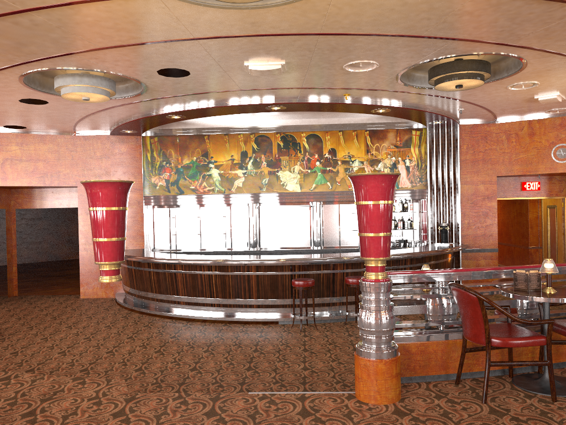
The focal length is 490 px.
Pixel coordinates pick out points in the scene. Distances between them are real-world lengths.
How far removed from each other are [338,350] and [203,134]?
6270 mm

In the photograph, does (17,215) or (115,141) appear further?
(17,215)

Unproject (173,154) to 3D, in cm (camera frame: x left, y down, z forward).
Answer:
(244, -145, 1090)

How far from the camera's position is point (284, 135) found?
425 inches

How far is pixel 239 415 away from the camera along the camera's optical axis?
3299 mm

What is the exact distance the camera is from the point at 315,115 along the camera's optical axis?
10318 mm

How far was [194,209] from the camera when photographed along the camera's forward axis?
11106 millimetres

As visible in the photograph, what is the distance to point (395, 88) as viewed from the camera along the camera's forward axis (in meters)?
7.41

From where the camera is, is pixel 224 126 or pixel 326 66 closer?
pixel 326 66

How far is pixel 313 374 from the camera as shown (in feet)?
17.5

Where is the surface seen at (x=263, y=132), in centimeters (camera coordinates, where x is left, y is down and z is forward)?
(43, -190, 1075)

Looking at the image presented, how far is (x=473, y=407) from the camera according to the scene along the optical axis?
132 inches

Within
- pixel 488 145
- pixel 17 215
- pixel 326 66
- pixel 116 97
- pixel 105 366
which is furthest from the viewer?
pixel 17 215

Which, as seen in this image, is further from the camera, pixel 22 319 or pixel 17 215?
pixel 17 215

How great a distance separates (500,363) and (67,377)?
11.3 ft

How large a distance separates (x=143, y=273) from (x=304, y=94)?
169 inches

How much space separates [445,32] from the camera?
202 inches

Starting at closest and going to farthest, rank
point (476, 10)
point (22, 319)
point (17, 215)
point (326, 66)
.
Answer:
point (476, 10) → point (326, 66) → point (22, 319) → point (17, 215)

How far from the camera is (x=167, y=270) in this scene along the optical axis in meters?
8.50

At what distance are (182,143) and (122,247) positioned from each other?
7.52m

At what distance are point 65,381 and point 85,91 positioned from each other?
13.3 feet

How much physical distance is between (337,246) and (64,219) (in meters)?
15.1

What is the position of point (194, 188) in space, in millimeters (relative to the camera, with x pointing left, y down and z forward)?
(1972, -686, 10896)
